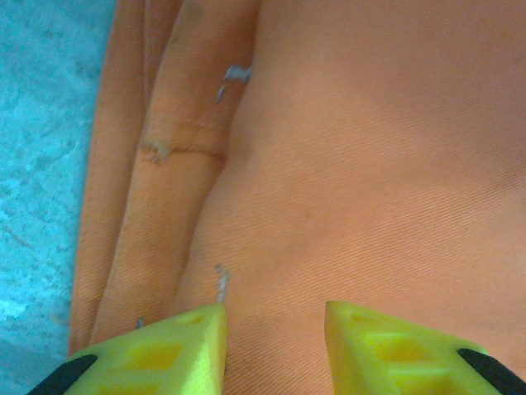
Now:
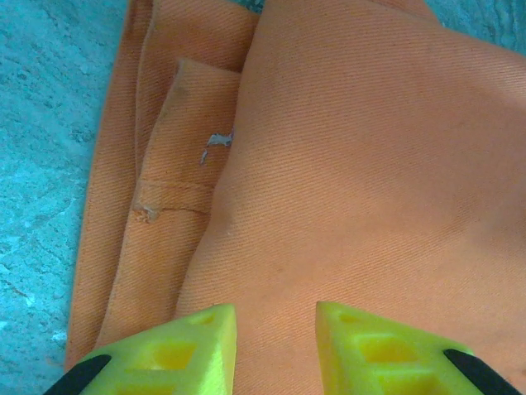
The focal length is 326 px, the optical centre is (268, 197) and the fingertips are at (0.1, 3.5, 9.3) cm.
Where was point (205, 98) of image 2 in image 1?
[221, 22]
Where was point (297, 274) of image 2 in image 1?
[323, 227]
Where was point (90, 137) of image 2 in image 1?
[95, 72]
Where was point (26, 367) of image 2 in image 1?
[31, 324]
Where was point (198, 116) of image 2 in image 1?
[213, 43]
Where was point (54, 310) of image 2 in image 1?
[60, 264]
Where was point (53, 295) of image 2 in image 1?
[57, 246]
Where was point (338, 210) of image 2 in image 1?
[375, 150]
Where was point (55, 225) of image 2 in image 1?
[59, 170]
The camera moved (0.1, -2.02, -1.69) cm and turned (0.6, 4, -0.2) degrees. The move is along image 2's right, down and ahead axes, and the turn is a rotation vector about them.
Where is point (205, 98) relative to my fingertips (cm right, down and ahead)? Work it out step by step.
Match in image 1: (221, 22)
Lens distortion: small
With the camera's turn undone = (221, 22) rotated by (-0.6, -4, 0.2) degrees = (198, 24)
Shift in y = 24 - 98 = -74 px
Pixels from centre = 24 - 197 = -173 px
Depth = (focal length · move down - pixels from centre · move ahead) / shift = (326 · (-2.02) - (-173) · (-1.69)) / (-74) = (-658.52 - 292.37) / (-74) = -950.89 / (-74) = 12.8 cm
Right of the camera = (x - centre x) · depth / focal length = (205 - 268) · 12.8 / 326 = -2.5 cm
Down from the camera = (y - centre y) · depth / focal length = (98 - 197) · 12.8 / 326 = -3.9 cm
From the fingertips = (right, down, depth) - fingertips = (-2.5, -3.9, 12.8) - (0.1, 3.5, 9.3) = (-2.6, -7.4, 3.5) cm
Between the fingers? no
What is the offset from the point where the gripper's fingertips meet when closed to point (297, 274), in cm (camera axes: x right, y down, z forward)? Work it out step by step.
Match in image 1: (323, 227)
Lens distortion: small
With the camera's turn undone = (323, 227) rotated by (-0.6, -4, 0.2) degrees = (300, 230)
Shift in y = 230 - 274 = -44 px
Pixels from centre = 230 - 197 = 33 px
Depth = (focal length · move down - pixels from centre · move ahead) / shift = (326 · (-2.02) - 33 · (-1.69)) / (-44) = (-658.52 - (-55.77)) / (-44) = -602.75 / (-44) = 13.7 cm
Right of the camera = (x - centre x) · depth / focal length = (297 - 268) · 13.7 / 326 = 1.2 cm
Down from the camera = (y - centre y) · depth / focal length = (274 - 197) · 13.7 / 326 = 3.2 cm
From the fingertips = (right, down, depth) - fingertips = (1.2, 3.2, 13.7) - (0.1, 3.5, 9.3) = (1.1, -0.3, 4.4) cm
Between the fingers? no
